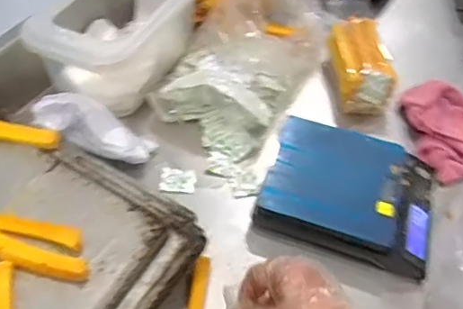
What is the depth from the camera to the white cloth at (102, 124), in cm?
68.8
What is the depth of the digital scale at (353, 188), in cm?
63.5
